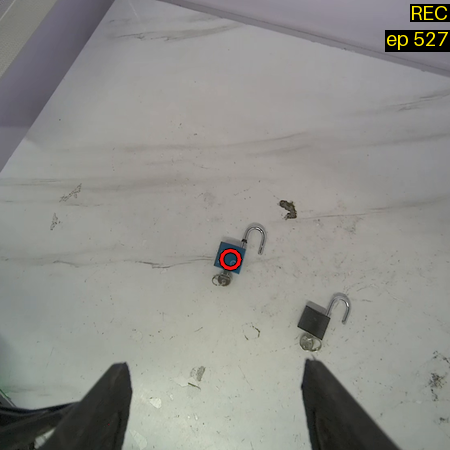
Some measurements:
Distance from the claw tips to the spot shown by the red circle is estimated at 29 cm.
